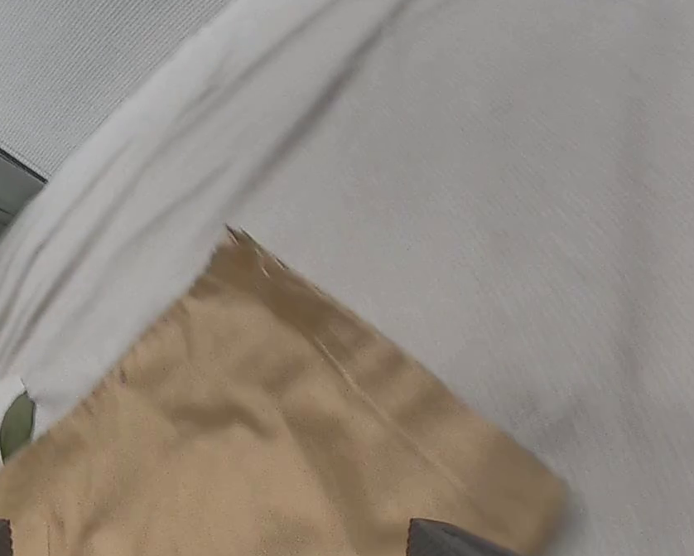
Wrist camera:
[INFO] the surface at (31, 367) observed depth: 15.8 in
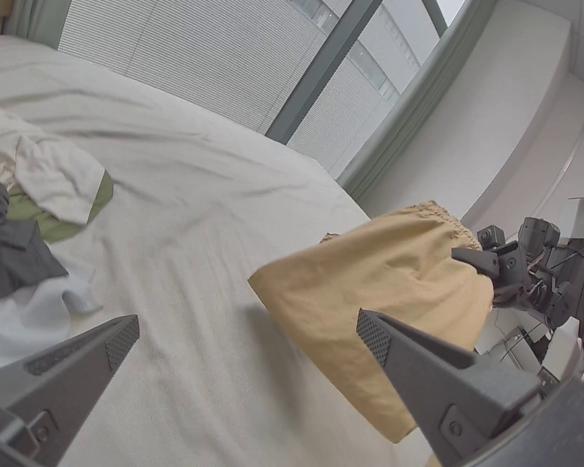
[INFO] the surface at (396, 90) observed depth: 63.2 in
